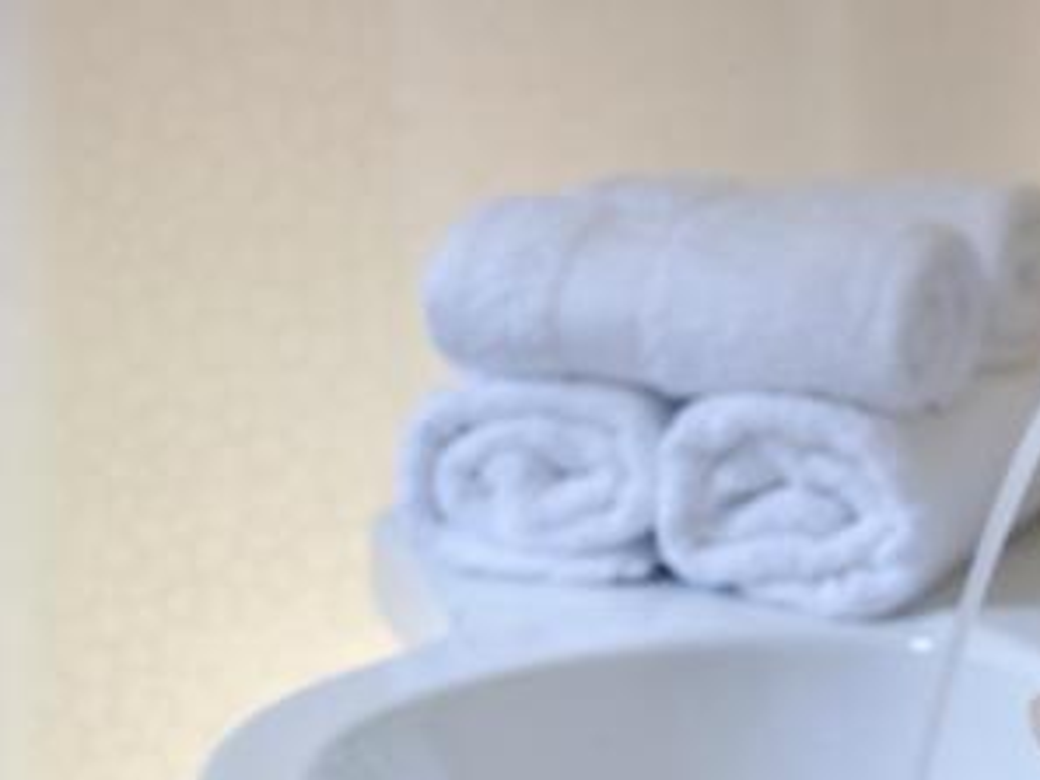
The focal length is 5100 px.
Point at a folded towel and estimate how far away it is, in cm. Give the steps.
Pixel: (716, 292)
Edges: (428, 278), (982, 306)
Size in pixels = √((982 - 428)² + (306 - 278)²) = 555 px
True size ≈ 22.2 cm
Depth = focal length · true size / size in pixels = 5100 · 22.2 / 555 = 204.0 cm
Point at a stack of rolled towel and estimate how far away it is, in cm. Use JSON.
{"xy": [744, 383], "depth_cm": 202.9}
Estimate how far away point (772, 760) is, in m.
2.020
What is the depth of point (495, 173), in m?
2.249
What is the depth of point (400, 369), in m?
2.271
